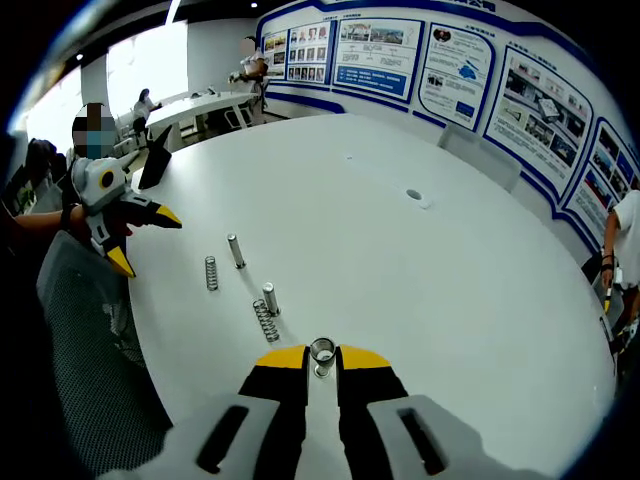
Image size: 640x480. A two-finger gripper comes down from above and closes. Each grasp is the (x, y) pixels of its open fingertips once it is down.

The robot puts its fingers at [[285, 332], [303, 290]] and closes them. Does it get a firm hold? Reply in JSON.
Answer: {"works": false, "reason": "misses"}

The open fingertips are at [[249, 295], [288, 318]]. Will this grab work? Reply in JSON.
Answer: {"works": true}

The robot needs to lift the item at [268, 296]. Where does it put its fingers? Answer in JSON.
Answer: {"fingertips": [[252, 287], [283, 322]]}

